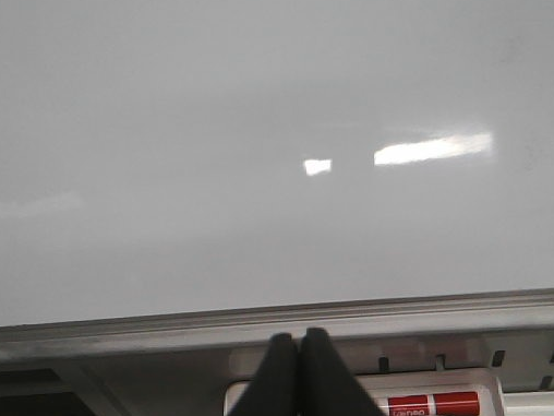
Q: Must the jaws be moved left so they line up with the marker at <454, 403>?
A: no
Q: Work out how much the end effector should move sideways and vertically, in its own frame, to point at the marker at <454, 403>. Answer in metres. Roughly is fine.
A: Move the gripper 0.11m right and 0.19m down.
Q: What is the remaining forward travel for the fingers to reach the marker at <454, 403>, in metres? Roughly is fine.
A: 0.22m more.
